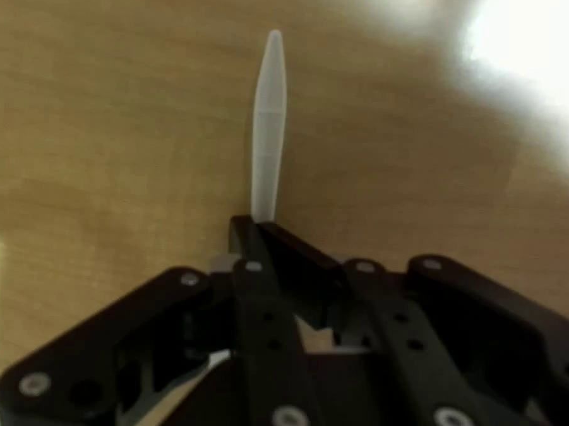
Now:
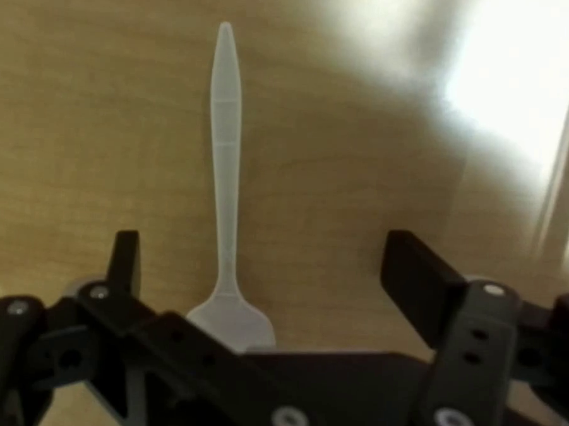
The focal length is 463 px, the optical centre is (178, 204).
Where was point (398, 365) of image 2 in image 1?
on the gripper
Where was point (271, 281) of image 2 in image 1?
hidden
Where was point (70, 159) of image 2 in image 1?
[102, 167]
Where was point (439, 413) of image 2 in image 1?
on the gripper
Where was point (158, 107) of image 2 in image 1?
[192, 116]
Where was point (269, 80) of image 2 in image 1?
[308, 90]
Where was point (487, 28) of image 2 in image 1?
[541, 37]
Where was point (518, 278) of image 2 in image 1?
[557, 293]
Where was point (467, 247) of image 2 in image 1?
[506, 262]
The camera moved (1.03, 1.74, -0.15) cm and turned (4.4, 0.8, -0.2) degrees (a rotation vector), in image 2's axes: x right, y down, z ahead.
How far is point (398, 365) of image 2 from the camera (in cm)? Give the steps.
In image 1: it moves with the camera, so can't triangulate
Depth by eye ≈ 9.3 cm
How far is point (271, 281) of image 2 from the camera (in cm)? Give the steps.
In image 1: hidden, so can't triangulate
Depth by eye ≈ 17.2 cm
